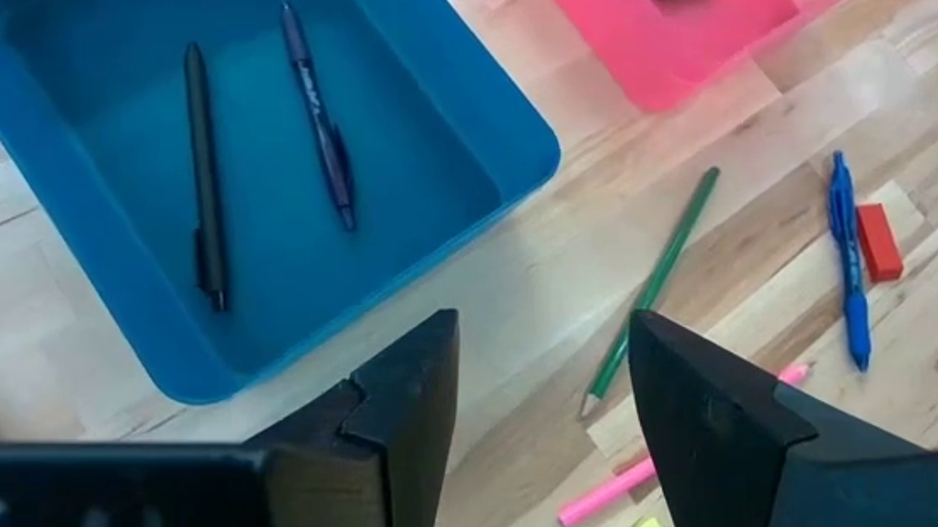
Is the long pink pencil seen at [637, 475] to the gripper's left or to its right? right
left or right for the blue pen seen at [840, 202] right
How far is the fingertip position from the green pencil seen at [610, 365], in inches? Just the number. 7.6
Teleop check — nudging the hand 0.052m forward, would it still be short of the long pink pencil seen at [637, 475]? Yes.
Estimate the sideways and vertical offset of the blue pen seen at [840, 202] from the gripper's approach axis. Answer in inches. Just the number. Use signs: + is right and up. [8.2, -1.6]
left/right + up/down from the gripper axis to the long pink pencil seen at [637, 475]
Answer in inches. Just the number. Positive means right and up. [2.3, -5.9]
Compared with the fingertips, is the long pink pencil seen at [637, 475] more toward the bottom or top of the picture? Bottom.
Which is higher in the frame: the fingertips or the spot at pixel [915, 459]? The fingertips.
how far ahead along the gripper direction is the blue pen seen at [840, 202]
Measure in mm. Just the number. 244
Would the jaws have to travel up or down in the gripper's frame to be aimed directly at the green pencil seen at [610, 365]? down
